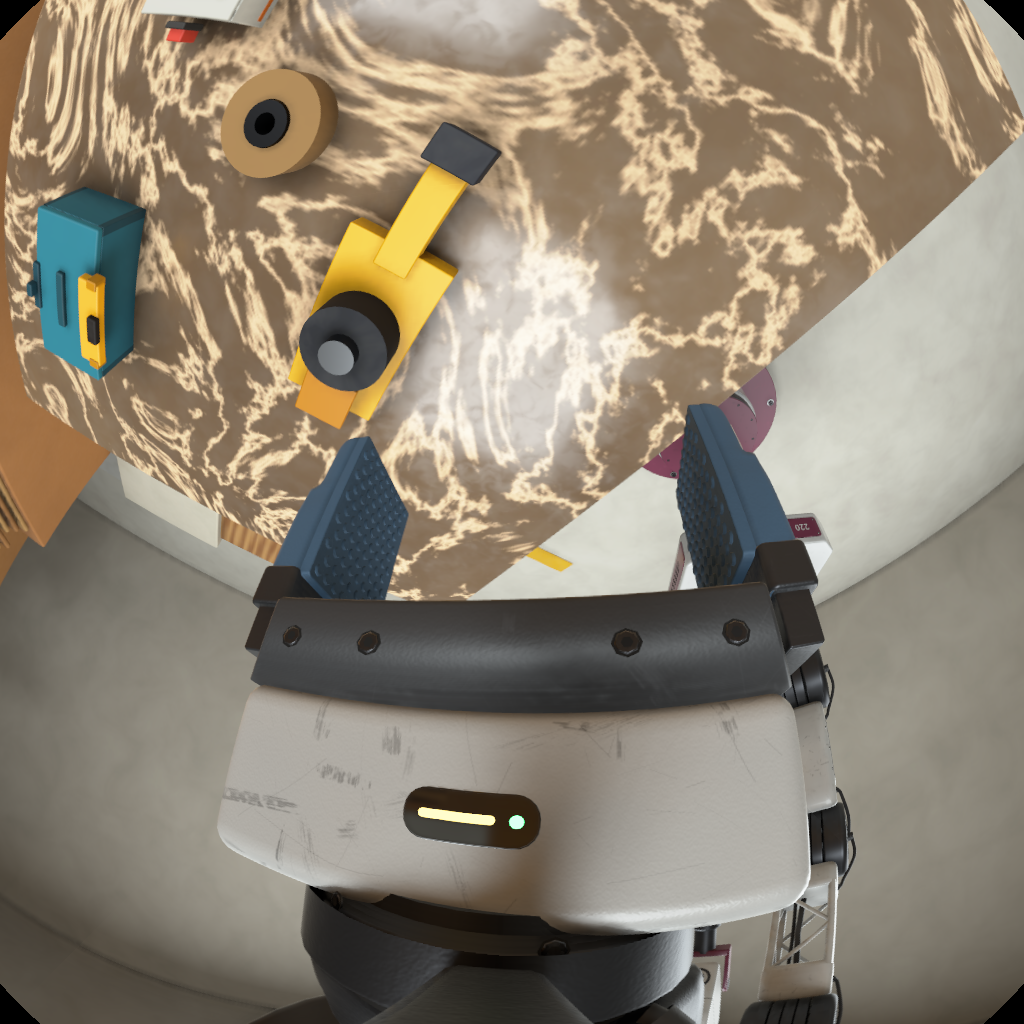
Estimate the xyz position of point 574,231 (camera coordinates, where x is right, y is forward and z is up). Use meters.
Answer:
(0.055, 0.312, 0.249)

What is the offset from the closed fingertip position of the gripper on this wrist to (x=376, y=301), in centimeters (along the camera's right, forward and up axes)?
(-13.0, 20.9, 17.9)

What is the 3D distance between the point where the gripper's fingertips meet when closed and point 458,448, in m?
0.398

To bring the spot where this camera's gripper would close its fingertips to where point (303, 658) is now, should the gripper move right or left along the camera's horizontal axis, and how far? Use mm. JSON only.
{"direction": "left", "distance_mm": 44}

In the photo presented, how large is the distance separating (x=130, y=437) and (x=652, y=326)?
0.834 metres

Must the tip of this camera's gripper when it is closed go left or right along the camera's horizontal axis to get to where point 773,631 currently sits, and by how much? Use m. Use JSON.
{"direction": "right", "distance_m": 0.036}

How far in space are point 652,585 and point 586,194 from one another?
2.034 metres

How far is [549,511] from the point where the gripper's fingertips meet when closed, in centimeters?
46.5

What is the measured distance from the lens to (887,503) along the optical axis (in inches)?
58.64

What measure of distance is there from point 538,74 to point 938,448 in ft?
7.147

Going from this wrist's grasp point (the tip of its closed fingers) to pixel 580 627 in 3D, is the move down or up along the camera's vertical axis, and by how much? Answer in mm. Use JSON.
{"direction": "down", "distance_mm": 33}

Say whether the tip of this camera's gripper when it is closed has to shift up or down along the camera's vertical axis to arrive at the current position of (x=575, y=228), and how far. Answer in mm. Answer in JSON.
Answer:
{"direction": "up", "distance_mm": 236}

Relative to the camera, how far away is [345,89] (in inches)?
8.13

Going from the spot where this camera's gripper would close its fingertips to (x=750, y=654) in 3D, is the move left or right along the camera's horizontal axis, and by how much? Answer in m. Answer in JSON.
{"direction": "right", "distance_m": 0.031}

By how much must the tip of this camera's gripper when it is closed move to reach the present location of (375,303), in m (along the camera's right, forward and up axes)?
(-0.130, 0.206, 0.175)

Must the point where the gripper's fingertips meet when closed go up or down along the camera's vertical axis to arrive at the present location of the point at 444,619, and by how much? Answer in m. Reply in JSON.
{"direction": "down", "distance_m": 0.033}

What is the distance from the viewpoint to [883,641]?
5.560 ft

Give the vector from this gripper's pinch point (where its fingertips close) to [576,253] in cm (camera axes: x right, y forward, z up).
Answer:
(5.3, 19.8, 22.0)

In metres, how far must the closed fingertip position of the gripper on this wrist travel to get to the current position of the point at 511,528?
0.498

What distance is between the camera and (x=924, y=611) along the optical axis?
1.522 metres
